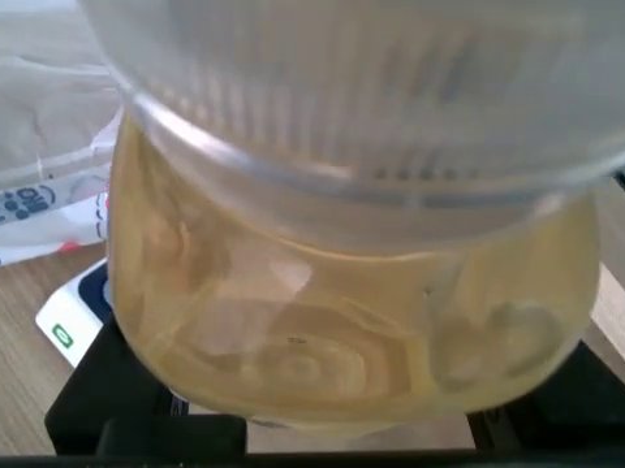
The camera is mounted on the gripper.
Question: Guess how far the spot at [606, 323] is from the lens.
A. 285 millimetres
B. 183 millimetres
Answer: A. 285 millimetres

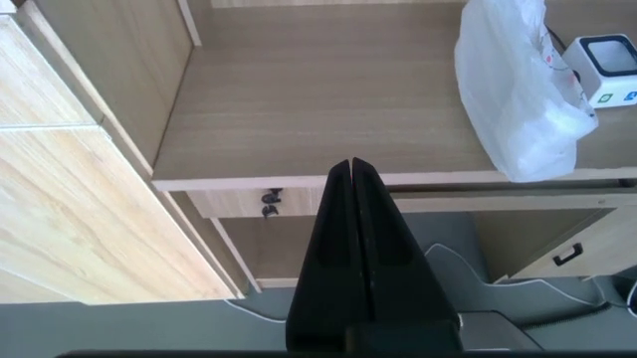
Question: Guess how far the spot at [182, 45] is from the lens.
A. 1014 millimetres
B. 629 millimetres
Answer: B. 629 millimetres

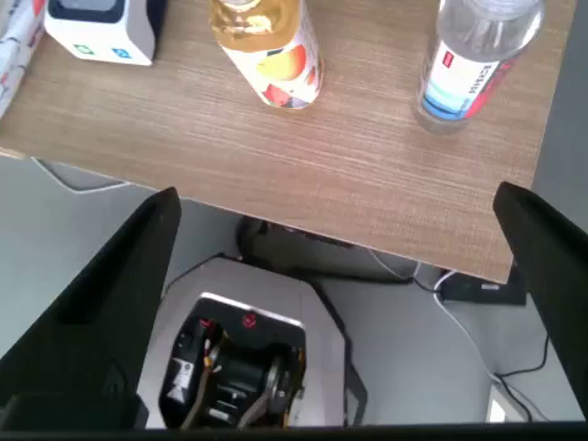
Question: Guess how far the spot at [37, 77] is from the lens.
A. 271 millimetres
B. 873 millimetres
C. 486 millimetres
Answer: C. 486 millimetres

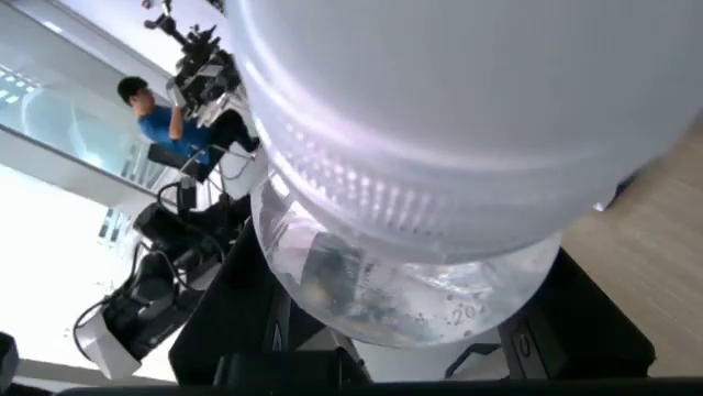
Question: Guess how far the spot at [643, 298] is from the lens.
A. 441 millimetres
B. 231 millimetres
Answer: A. 441 millimetres

